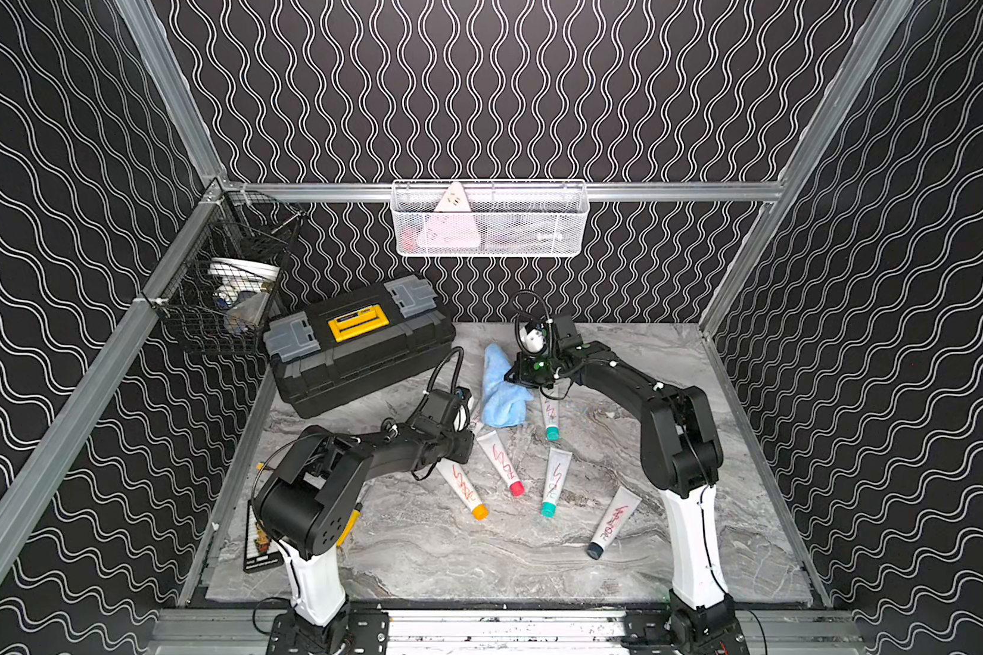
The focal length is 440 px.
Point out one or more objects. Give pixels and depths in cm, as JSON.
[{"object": "black toolbox yellow latch", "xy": [360, 345], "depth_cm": 96.3}, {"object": "white tube dark blue cap", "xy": [627, 501], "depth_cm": 91.2}, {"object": "white tube teal cap", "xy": [557, 464], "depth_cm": 95.3}]
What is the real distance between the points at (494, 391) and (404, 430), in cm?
33.2
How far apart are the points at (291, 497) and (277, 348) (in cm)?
52.9
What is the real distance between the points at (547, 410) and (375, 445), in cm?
53.4
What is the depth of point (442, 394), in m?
0.79
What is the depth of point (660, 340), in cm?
120.4
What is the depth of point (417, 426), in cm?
78.9
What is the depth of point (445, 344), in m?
1.05
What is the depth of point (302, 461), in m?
0.52
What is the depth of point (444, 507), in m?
0.91
